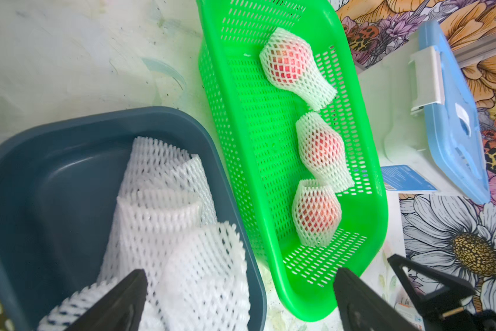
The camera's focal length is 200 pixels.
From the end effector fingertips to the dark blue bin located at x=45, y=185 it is 192 millimetres.
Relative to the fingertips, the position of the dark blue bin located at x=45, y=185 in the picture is higher.
